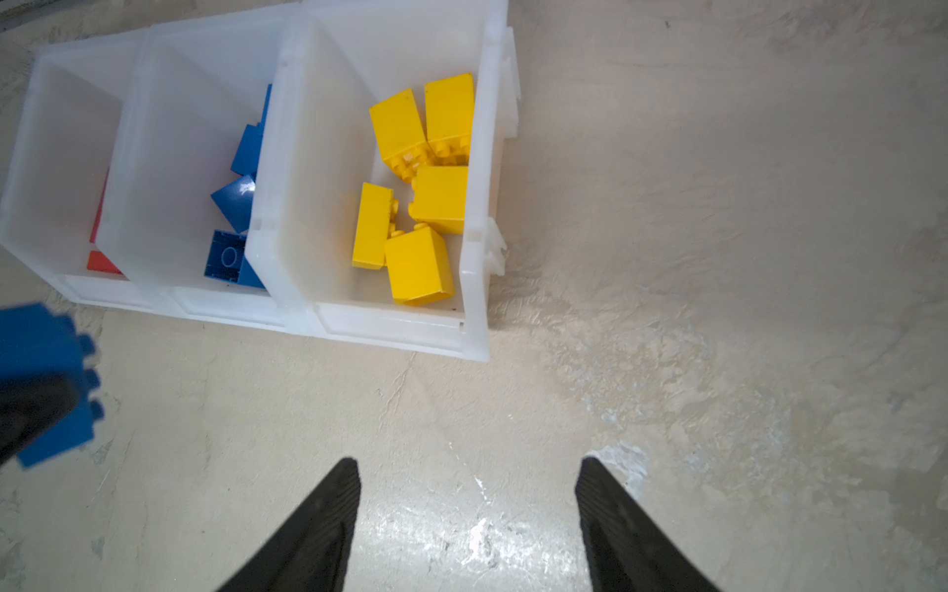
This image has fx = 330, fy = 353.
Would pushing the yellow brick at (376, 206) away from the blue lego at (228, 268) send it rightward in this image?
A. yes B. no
A
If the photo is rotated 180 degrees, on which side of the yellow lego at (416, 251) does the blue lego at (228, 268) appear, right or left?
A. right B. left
A
